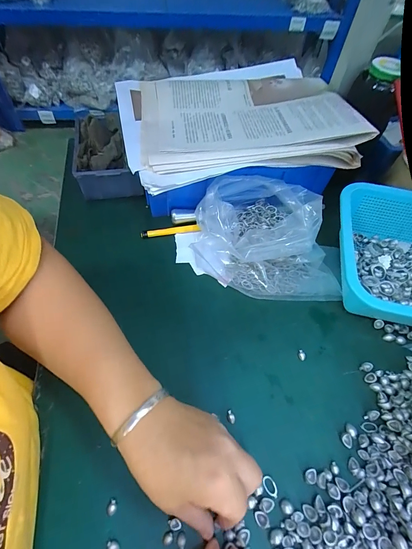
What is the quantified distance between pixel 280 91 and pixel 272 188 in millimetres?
150

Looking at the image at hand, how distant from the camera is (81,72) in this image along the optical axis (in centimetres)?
181.6

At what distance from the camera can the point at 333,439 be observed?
277 millimetres

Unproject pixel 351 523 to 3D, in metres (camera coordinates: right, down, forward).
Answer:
(0.124, 0.213, 0.240)

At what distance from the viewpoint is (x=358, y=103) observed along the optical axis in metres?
0.394

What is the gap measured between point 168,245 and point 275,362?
0.691ft

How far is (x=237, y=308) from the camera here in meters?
0.351

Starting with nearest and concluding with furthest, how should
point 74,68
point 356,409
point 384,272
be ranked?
1. point 356,409
2. point 384,272
3. point 74,68

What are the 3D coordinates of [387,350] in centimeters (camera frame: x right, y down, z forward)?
(21.3, 9.0, 33.0)

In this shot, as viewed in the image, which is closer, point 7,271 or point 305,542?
point 7,271

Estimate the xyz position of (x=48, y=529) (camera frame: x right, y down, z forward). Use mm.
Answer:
(-129, 209, 230)

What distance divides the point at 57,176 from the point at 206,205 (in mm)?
1740

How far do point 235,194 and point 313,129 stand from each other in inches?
4.59

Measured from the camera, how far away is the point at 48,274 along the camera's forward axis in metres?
0.251

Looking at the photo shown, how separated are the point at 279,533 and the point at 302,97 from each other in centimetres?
49.2

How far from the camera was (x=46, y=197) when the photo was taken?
1567 millimetres

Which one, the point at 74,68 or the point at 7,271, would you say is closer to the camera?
the point at 7,271

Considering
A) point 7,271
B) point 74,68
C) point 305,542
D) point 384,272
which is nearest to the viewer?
point 7,271

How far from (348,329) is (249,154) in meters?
0.241

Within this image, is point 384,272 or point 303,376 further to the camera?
point 384,272

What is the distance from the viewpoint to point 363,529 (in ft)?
0.777

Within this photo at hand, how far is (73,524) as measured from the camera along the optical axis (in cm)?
23.3

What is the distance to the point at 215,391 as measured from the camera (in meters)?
0.294
